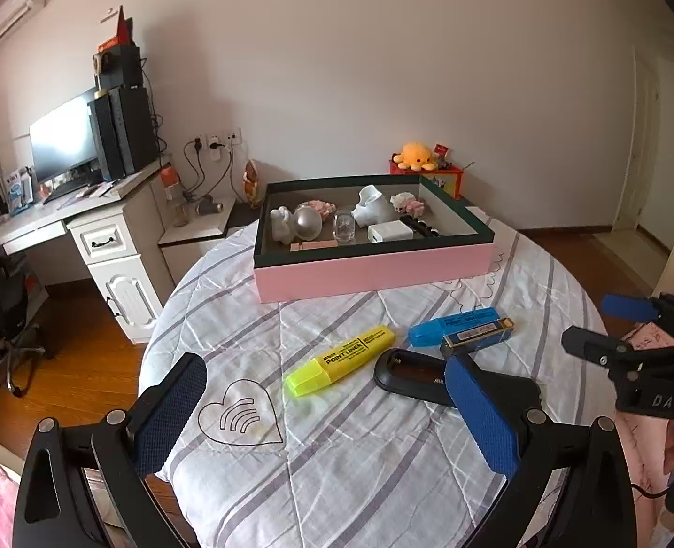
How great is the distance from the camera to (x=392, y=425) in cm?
18.9

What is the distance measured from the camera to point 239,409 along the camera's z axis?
200 mm

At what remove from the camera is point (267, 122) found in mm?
1189

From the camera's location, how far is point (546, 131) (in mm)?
1390

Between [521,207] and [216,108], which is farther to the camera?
[521,207]

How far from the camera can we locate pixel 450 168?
4.362 feet

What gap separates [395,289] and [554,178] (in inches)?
84.00

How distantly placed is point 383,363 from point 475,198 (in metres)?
1.694

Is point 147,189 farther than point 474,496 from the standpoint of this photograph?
Yes

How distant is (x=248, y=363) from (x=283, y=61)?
131.5cm

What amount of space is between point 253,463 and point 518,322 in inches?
11.12

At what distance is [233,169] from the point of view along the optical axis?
1275 mm

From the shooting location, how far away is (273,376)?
0.228 metres

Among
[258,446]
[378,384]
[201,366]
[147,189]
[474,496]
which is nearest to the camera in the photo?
[201,366]

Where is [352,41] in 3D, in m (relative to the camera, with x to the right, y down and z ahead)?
(0.089, -1.074, 1.019)

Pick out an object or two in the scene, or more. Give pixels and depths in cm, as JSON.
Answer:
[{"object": "white desk", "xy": [96, 230], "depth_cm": 76.8}, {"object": "blue highlighter", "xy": [455, 325], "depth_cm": 25.6}, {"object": "small dark blue box", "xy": [476, 337], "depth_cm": 23.7}, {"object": "black remote-like case", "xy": [413, 376], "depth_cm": 21.3}, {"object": "yellow highlighter", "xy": [340, 360], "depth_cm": 22.8}]

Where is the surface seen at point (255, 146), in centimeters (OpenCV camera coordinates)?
(-38.1, -60.7, 124.3)

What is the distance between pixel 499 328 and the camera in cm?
24.2
